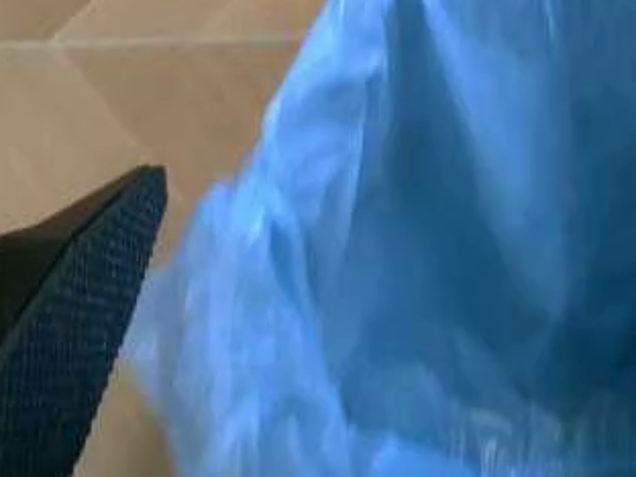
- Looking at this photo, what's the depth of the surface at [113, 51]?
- 51.6 cm
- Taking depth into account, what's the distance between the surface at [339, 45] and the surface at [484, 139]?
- 8.0 cm
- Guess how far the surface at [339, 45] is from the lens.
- 23.1 cm
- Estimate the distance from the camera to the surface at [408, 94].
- 26.4 cm
